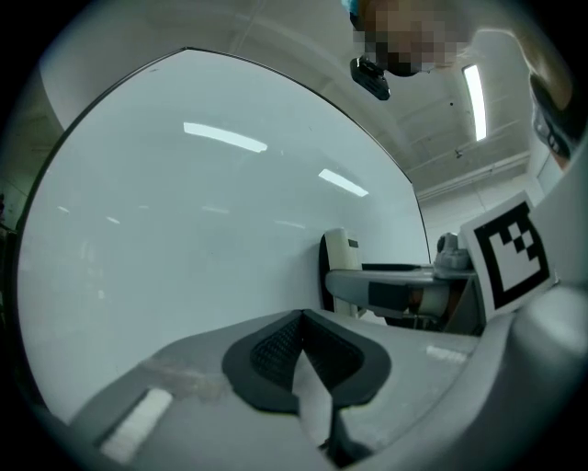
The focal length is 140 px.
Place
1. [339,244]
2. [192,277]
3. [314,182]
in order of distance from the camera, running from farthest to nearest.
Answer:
[314,182] > [339,244] > [192,277]

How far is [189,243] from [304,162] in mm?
219

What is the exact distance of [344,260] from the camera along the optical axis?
0.524 ft

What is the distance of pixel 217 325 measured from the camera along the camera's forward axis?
118 millimetres

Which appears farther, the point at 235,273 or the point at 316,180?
the point at 316,180

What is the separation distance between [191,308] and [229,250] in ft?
0.237

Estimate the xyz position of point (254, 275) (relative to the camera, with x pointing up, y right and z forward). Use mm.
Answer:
(-44, -48, 152)

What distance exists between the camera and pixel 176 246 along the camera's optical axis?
0.375ft

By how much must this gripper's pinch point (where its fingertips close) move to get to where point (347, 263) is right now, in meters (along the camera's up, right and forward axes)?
(0.021, 0.053, 0.048)

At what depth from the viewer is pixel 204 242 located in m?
0.131

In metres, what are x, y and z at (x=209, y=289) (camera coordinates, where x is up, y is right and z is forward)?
(-0.054, -0.089, 0.124)

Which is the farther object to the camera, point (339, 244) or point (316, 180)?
point (316, 180)

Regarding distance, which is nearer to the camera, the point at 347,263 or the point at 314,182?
the point at 347,263

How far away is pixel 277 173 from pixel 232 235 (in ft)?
0.376

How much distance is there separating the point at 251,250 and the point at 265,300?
0.199 ft

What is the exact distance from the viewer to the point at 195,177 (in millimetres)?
135

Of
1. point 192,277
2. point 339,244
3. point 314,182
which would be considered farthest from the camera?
point 314,182

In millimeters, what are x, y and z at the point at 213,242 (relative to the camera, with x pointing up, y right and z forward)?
(-6, -89, 136)

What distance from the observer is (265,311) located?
0.150m

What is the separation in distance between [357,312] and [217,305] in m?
0.156

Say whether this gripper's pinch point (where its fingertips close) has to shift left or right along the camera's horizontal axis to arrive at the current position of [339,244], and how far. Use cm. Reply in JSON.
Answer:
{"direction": "right", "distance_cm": 4.4}

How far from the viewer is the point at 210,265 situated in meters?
0.129

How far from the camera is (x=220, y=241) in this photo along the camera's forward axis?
140 millimetres

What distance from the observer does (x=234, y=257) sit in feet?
0.473

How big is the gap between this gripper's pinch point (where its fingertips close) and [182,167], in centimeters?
19.9

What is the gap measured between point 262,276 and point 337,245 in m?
0.098
